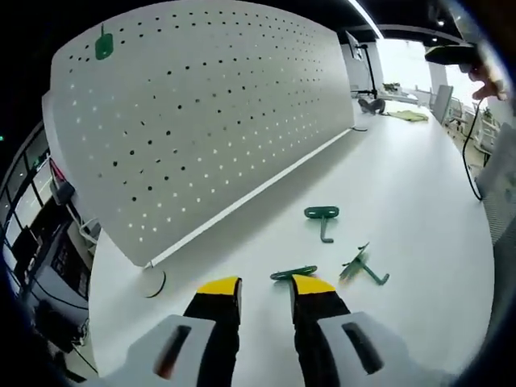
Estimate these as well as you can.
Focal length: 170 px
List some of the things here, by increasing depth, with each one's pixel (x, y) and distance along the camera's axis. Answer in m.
- green metal hook: [358, 263]; 0.142 m
- green metal hook: [307, 270]; 0.142 m
- green metal hook: [323, 213]; 0.201 m

